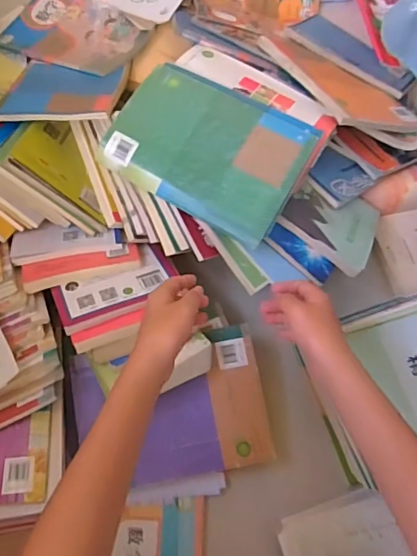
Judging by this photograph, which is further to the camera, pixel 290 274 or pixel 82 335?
pixel 290 274

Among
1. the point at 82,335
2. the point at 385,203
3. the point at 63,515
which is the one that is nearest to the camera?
the point at 63,515

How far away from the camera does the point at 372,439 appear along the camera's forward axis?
0.414 m

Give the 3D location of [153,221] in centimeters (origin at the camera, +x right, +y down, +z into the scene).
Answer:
(-7.9, -8.0, 68.4)

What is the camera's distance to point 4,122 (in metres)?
0.688

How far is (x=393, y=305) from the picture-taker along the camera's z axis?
26.87 inches

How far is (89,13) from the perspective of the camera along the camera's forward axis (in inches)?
35.17

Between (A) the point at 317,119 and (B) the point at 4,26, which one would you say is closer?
(A) the point at 317,119

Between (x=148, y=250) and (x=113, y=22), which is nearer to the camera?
(x=148, y=250)

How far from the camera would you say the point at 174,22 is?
0.863 meters

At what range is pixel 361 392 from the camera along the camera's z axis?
433 mm

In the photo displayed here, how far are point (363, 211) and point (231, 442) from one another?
394mm

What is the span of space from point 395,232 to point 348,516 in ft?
1.437

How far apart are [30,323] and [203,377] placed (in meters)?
0.246

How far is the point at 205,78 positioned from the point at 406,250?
430 millimetres

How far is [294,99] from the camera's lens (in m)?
0.733

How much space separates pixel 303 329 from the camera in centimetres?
48.2

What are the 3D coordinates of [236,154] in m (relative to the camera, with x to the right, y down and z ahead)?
(0.038, -0.169, 0.665)

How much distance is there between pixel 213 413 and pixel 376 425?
30.8 cm

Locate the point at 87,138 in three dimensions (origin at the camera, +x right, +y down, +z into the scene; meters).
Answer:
(-0.186, -0.214, 0.725)

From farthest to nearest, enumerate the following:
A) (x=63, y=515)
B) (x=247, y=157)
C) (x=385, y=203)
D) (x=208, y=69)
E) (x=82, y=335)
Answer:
(x=385, y=203)
(x=208, y=69)
(x=247, y=157)
(x=82, y=335)
(x=63, y=515)

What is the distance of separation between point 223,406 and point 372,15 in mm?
840

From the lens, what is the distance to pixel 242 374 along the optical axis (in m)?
0.695
